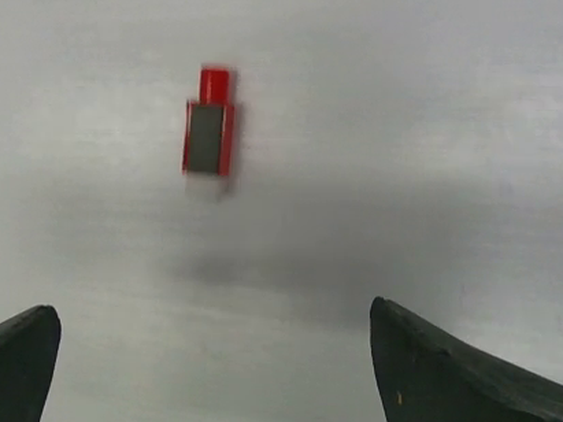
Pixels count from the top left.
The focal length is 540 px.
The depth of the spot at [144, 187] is 0.184 meters.
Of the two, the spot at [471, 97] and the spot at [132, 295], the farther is the spot at [132, 295].
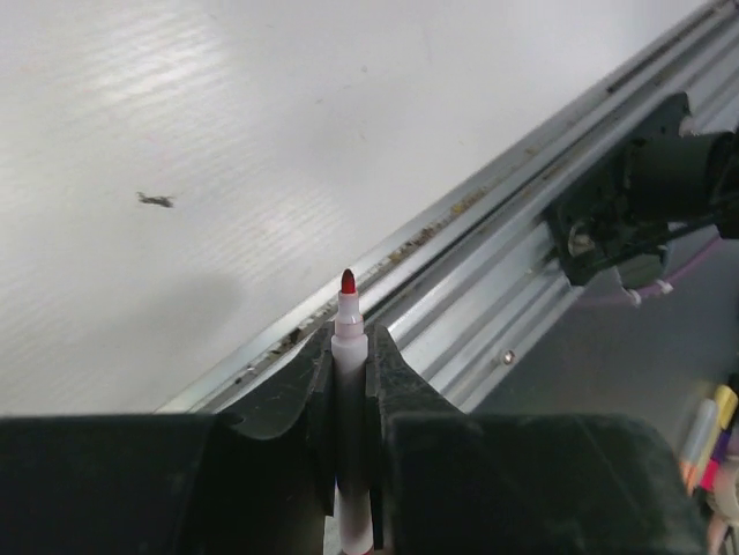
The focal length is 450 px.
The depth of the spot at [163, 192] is 0.176 meters.
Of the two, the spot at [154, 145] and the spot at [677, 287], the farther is the spot at [677, 287].
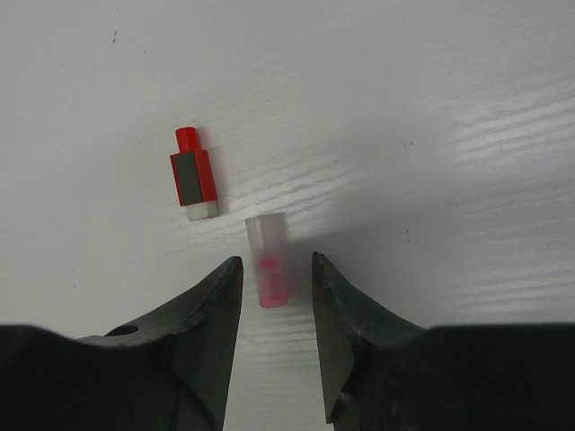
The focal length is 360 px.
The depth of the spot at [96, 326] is 0.196 meters.
